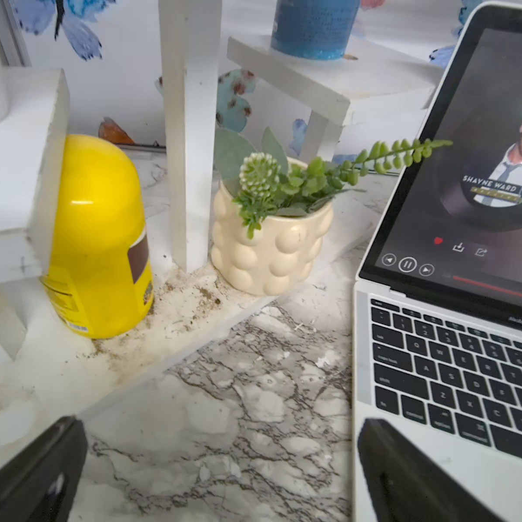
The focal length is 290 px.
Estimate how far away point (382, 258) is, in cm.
27.3
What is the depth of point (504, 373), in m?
0.239
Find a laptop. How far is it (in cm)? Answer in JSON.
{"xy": [493, 318], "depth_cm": 26.8}
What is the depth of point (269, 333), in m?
0.255
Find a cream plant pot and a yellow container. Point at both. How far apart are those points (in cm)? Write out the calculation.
Cream plant pot: pixel (264, 263), depth: about 22.9 cm
Yellow container: pixel (99, 279), depth: about 17.9 cm
Offset across the image: about 10.9 cm
Depth offset = 22.9 - 17.9 = 5.0 cm
Total distance = sqrt(offset across the image^2 + depth offset^2) = sqrt(10.9^2 + 5.0^2) = 12.0 cm
